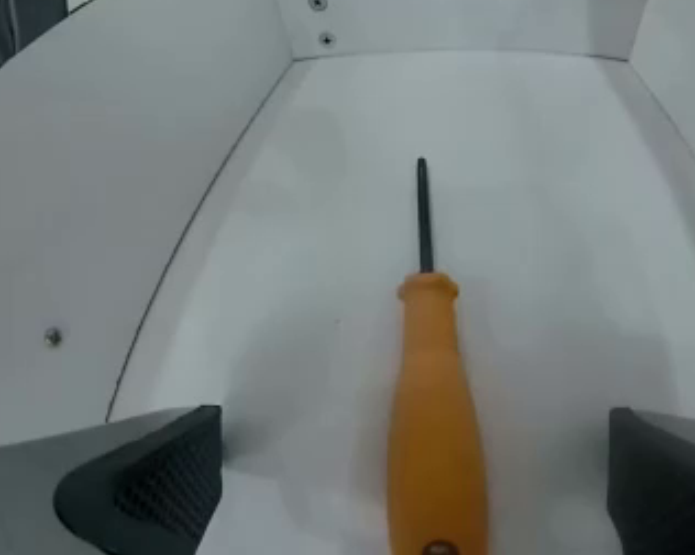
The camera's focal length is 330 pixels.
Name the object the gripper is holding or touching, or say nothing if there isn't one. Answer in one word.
nothing
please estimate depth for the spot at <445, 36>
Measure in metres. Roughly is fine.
0.20 m.
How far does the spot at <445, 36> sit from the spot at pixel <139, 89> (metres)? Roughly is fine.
0.20 m.
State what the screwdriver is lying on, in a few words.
a white surface
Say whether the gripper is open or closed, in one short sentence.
The gripper is open.
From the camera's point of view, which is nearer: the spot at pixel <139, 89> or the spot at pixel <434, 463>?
The spot at pixel <434, 463>.
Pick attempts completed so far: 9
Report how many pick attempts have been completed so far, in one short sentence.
9 pick attempts have been completed so far.
